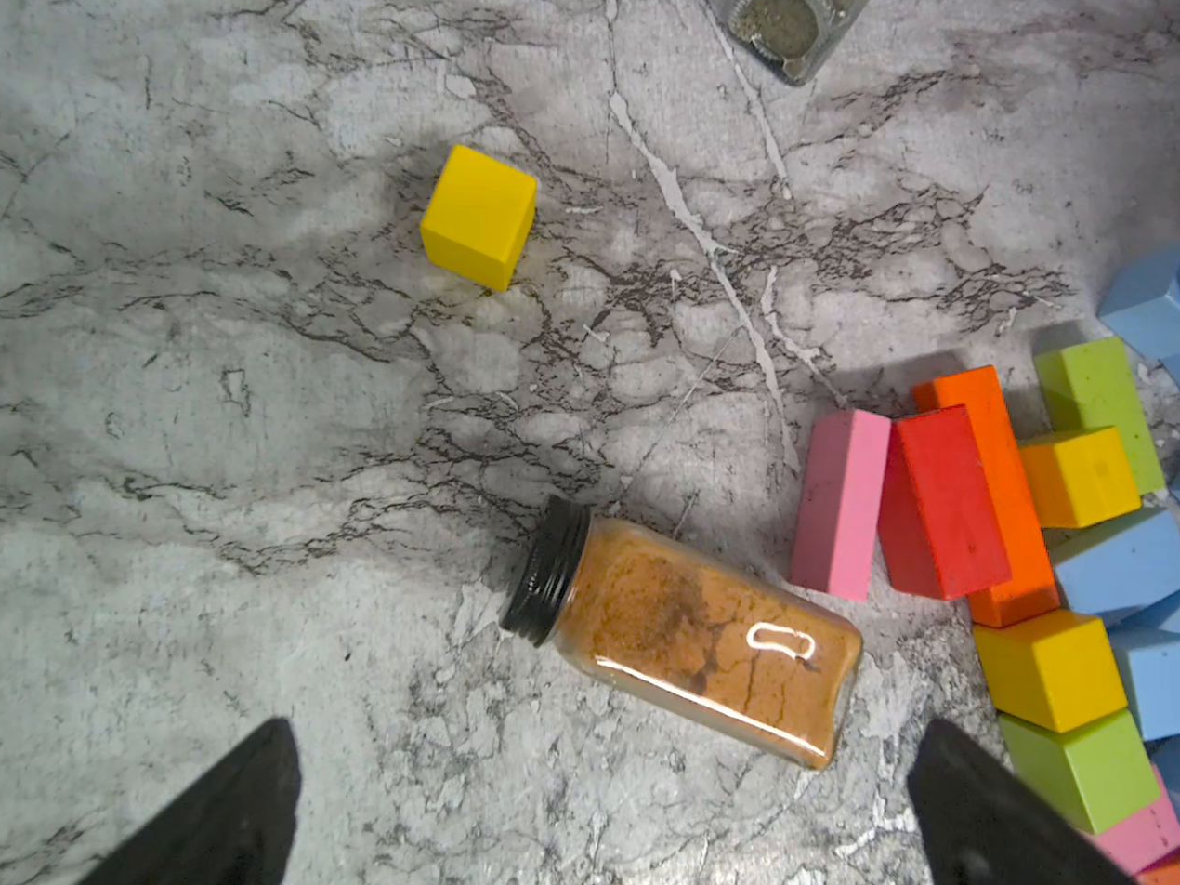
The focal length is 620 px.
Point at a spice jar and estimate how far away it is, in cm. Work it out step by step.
Location: (658, 619)
Edge pixels: (524, 562), (846, 700)
Apparent span = √((846 - 524)² + (700 - 562)²) = 350 px
True span ≈ 10.2 cm
Depth = focal length · true span / apparent span = 620 · 10.2 / 350 = 18.1 cm
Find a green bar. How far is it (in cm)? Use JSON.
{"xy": [1085, 375], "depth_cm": 24.6}
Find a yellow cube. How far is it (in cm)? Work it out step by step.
Location: (484, 196)
Edge pixels: (457, 273), (501, 163)
Apparent span = √((501 - 457)² + (273 - 163)²) = 118 px
True span ≈ 3.7 cm
Depth = focal length · true span / apparent span = 620 · 3.7 / 118 = 19.4 cm
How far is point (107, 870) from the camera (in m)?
0.066
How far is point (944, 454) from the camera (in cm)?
21.5
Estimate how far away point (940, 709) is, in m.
0.232
